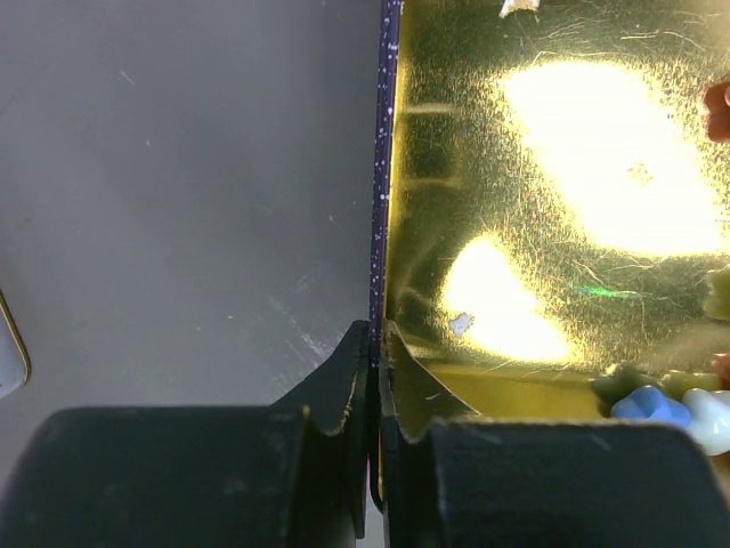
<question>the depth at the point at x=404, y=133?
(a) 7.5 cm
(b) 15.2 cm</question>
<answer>(b)</answer>
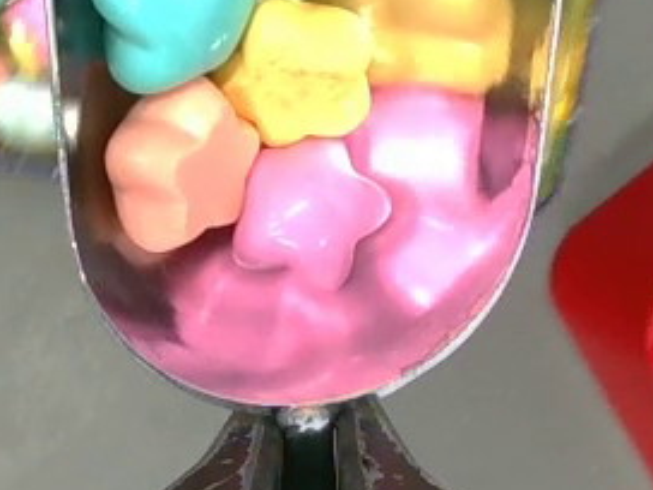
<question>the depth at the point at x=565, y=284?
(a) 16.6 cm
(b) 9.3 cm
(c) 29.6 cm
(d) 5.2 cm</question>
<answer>(c)</answer>
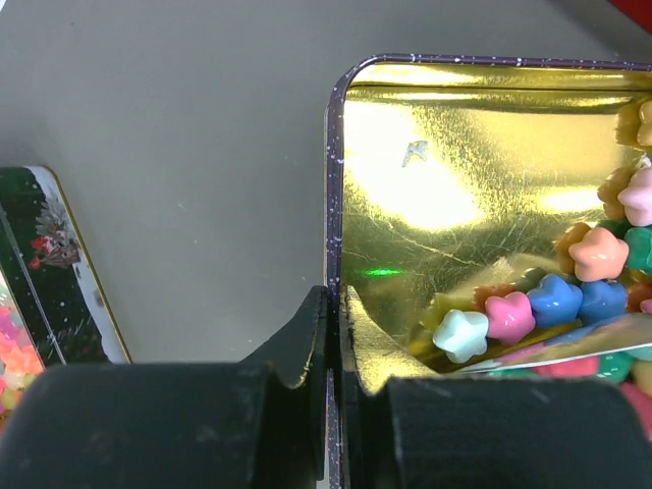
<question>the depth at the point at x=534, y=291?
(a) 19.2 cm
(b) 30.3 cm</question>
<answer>(a)</answer>
